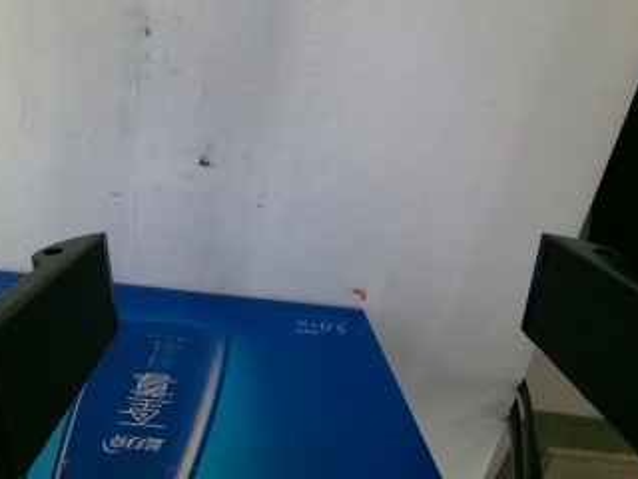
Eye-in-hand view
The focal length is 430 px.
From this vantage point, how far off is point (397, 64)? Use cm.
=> ~25.6 cm
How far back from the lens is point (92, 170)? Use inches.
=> ~9.7 in
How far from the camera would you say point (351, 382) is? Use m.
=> ~0.228 m
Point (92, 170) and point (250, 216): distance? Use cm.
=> ~9.8 cm
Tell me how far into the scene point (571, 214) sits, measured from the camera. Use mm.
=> ~312 mm
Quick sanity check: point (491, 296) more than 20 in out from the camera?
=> no
